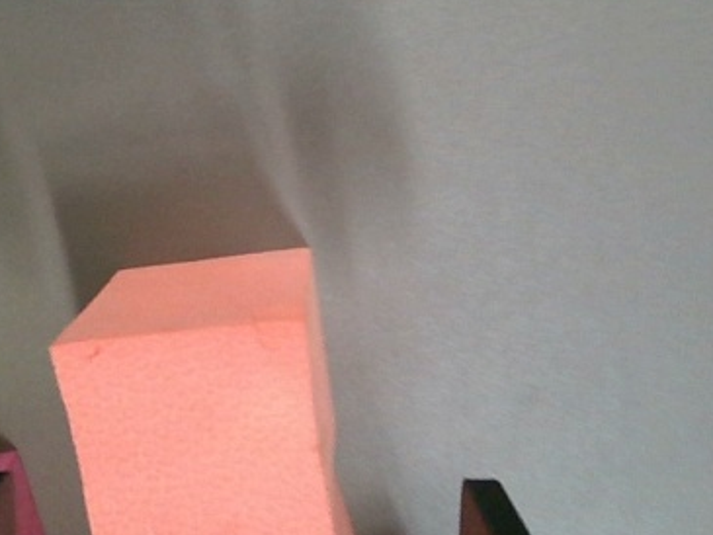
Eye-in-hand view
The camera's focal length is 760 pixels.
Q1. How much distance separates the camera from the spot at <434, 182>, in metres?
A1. Somewhere near 0.224m.

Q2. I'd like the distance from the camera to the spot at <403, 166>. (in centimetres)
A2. 22.2cm or so.

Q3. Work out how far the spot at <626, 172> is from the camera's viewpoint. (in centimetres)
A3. Approximately 22.7cm.

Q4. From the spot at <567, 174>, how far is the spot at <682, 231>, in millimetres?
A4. Looks like 39mm.

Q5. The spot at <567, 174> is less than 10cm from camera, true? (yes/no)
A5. No.

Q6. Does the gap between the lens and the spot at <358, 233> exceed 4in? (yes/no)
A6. Yes.

